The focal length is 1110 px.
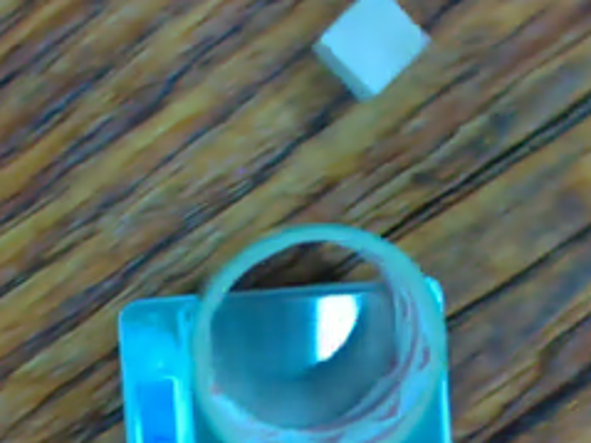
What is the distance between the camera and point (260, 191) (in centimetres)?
45.1

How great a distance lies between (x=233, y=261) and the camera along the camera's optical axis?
435mm

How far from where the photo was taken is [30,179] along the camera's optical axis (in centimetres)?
44.7

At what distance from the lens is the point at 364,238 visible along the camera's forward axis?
391mm

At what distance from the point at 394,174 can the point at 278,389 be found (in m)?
0.099

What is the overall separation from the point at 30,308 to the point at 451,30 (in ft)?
0.663

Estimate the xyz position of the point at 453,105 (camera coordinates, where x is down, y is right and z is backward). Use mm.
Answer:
(-47, 64, -456)

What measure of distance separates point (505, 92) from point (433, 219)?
5.9cm

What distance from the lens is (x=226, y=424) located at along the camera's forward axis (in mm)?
395

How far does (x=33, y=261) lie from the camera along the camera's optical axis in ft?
1.461

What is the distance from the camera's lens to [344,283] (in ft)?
1.449

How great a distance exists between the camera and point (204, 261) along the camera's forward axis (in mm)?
449

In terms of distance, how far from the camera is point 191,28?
452 mm

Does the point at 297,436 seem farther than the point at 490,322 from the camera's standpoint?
No

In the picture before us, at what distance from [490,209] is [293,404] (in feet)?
0.371

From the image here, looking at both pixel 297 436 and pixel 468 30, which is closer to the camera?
pixel 297 436

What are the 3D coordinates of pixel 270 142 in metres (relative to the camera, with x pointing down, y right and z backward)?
(-0.032, -0.010, -0.452)

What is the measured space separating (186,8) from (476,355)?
18.1 cm

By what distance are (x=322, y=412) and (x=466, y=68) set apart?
15.0cm

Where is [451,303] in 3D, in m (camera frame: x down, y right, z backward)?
(0.033, 0.063, -0.453)
